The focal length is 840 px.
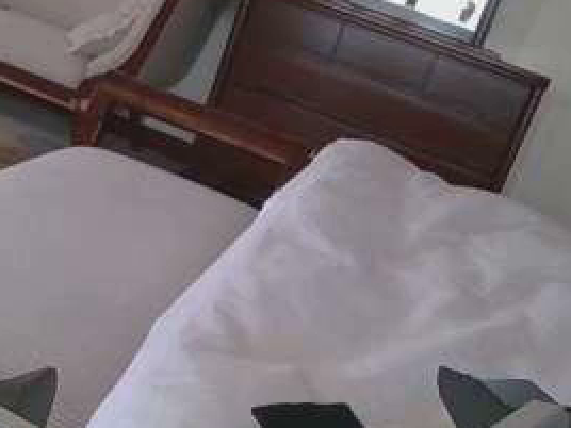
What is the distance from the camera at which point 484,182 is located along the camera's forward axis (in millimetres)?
3184

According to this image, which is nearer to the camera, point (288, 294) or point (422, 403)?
point (422, 403)

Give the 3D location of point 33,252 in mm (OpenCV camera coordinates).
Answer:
(-327, 49, 1065)

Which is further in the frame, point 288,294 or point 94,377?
point 94,377

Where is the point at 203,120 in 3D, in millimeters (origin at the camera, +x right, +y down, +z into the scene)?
(-173, -197, 1751)

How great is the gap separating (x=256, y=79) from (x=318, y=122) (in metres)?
0.286

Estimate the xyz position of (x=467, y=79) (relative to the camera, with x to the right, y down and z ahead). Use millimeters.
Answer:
(654, -490, 3110)

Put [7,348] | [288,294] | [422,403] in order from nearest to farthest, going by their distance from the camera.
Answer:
[422,403]
[288,294]
[7,348]

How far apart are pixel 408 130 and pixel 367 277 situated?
2.378 meters

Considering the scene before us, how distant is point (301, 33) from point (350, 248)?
7.693ft

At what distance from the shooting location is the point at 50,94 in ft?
9.911

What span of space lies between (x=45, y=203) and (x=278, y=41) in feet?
6.688

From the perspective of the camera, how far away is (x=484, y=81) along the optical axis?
310.4 centimetres

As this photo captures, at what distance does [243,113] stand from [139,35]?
53.1 cm

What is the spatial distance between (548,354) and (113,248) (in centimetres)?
61.1

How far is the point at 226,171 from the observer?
10.571 ft

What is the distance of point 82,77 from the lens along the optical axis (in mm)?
3004

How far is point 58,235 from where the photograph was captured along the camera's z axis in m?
1.152

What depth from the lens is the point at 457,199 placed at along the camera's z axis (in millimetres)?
1459

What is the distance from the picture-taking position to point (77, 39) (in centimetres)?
310.8

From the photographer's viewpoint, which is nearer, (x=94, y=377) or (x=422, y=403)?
(x=422, y=403)

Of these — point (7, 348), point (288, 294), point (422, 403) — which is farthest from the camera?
point (7, 348)

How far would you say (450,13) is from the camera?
3.479 meters
